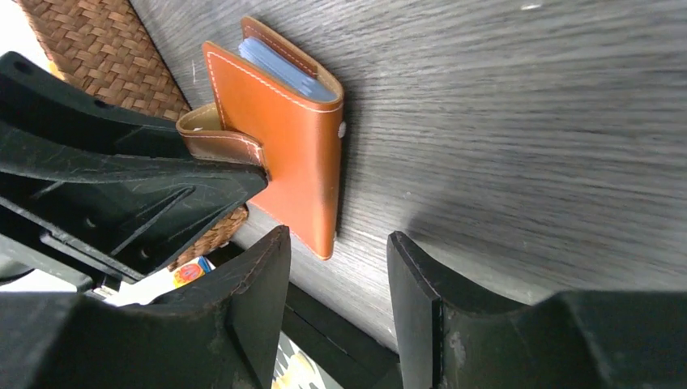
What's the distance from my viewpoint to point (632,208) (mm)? Roughly 79 millimeters from the viewpoint.
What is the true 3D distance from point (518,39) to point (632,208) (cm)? They're about 4.7 centimeters apart.
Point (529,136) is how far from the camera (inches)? That's 3.5 inches.
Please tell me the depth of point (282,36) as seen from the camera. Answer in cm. It's roughly 15.6 centimeters from the lens.
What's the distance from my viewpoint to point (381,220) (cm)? Approximately 16.0 centimeters.
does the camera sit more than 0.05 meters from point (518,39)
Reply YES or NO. YES
